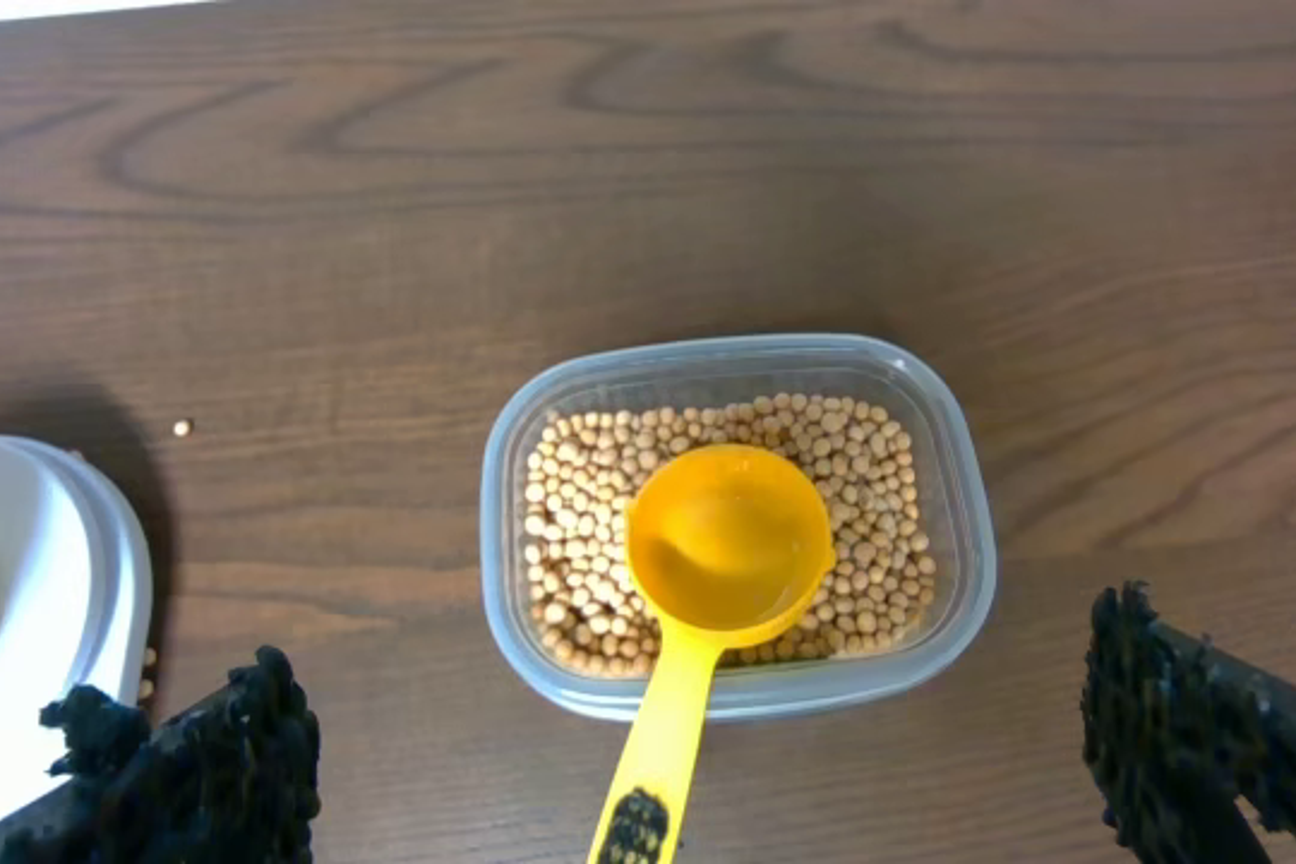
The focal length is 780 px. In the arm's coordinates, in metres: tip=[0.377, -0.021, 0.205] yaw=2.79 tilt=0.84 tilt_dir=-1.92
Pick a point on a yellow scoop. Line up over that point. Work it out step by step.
Yellow scoop: pixel (728, 514)
Going straight down, the gripper lands at: (673, 742)
Gap right in the picture: about 0.018 m
Gap up in the picture: about 0.070 m
Picture right, in the arm's axes = (cos(yaw), sin(yaw)) = (cos(2.79), sin(2.79)) = (-0.939, 0.344)
Picture up, in the arm's axes = (-sin(yaw), cos(yaw)) = (-0.344, -0.939)
Move = gap right * picture right + gap up * picture up = 0.018 * (-0.939, 0.344) + 0.070 * (-0.344, -0.939) = (-0.041, -0.060) m
Goal = tip + move = (0.377, -0.021) + (-0.041, -0.060) = (0.336, -0.081) m
Distance to move = sqrt((-0.041)^2 + (-0.060)^2) = 0.073 m
Lined up before the move (within 0.02 m)? 0.073 >= 0.02, so no
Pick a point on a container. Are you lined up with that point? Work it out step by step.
Container: pixel (702, 373)
Going straight down, the gripper lands at: (673, 742)
Gap right in the picture: about 0.009 m
Gap up in the picture: about 0.120 m
Picture right, in the arm's axes = (cos(yaw), sin(yaw)) = (cos(2.79), sin(2.79)) = (-0.939, 0.344)
Picture up, in the arm's axes = (-sin(yaw), cos(yaw)) = (-0.344, -0.939)
Move = gap right * picture right + gap up * picture up = 0.009 * (-0.939, 0.344) + 0.120 * (-0.344, -0.939) = (-0.050, -0.110) m
Goal = tip + move = (0.377, -0.021) + (-0.050, -0.110) = (0.327, -0.131) m
Distance to move = sqrt((-0.050)^2 + (-0.110)^2) = 0.121 m
Lined up (within 0.02 m)? 0.121 >= 0.02, so no
